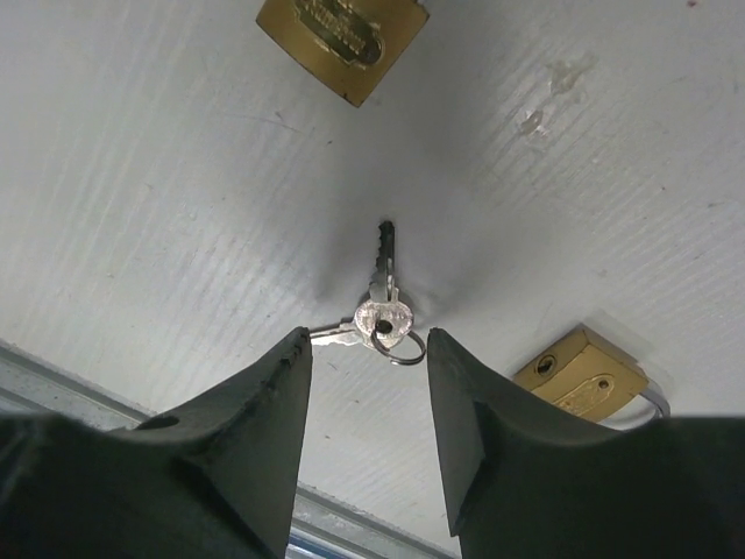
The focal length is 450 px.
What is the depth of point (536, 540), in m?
0.061
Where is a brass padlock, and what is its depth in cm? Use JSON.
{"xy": [583, 373], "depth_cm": 15.2}
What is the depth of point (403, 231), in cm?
13.8
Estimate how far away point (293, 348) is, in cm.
12.0
